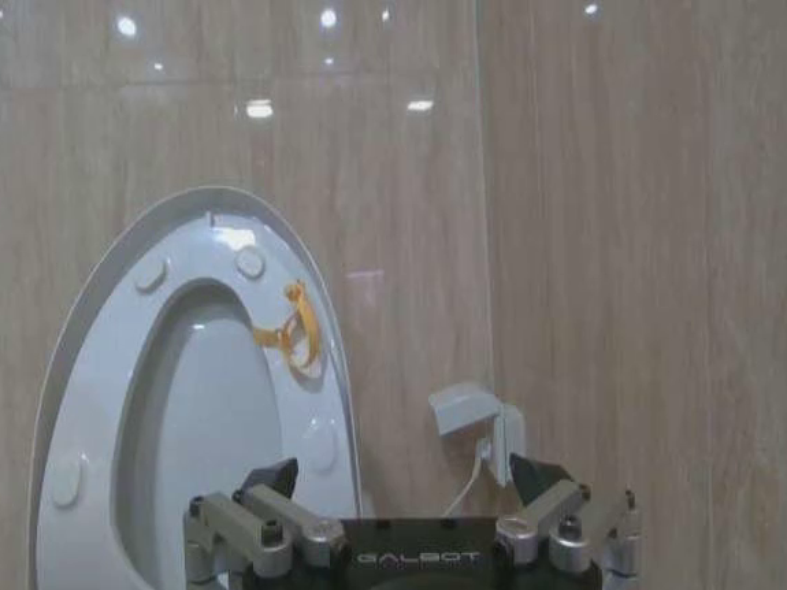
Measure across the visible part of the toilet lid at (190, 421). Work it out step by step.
Real span ≈ 36.5 cm
Opposite edges: (37, 423), (351, 419)
Span in the image = sqrt((351 - 37)^2 + (423 - 419)^2) = 314 px
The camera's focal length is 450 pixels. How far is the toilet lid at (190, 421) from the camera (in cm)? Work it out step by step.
Depth = focal length * real span / span in the image = 450 * 36.5 / 314 = 52.3 cm
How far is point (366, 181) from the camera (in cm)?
86.0
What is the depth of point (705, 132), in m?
0.359
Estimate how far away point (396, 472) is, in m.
0.882
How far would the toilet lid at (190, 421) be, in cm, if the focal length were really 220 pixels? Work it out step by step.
Depth = focal length * real span / span in the image = 220 * 36.5 / 314 = 25.6 cm
